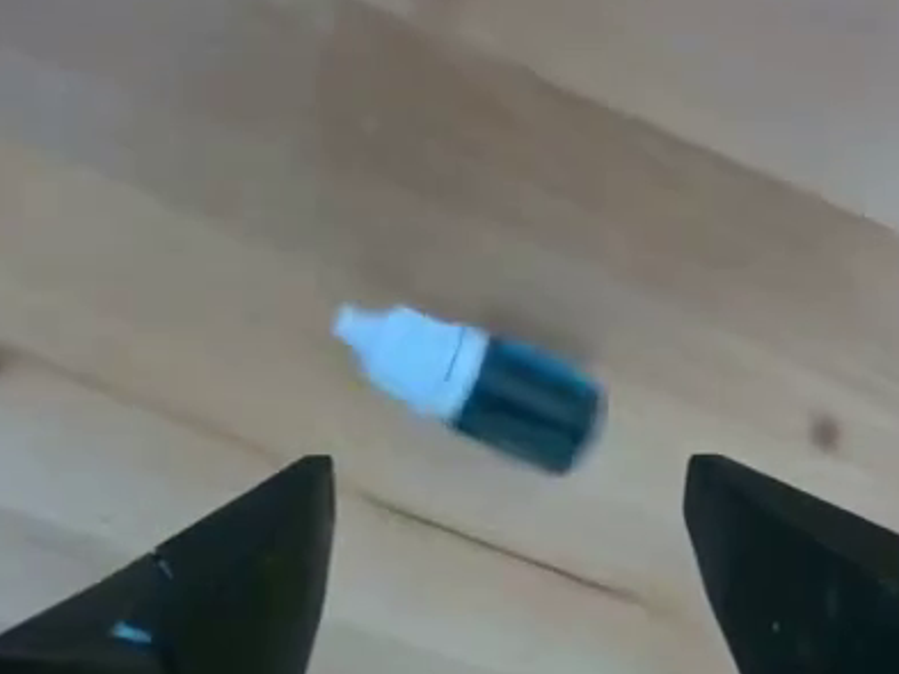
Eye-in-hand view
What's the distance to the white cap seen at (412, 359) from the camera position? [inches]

The camera sees the white cap seen at (412, 359) at a depth of 5.4 inches.

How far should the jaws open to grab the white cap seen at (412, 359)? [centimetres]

Measured across, the white cap seen at (412, 359) comes to 1.7 centimetres.

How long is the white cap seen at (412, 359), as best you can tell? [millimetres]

Measured end to end, the white cap seen at (412, 359) is approximately 29 millimetres.

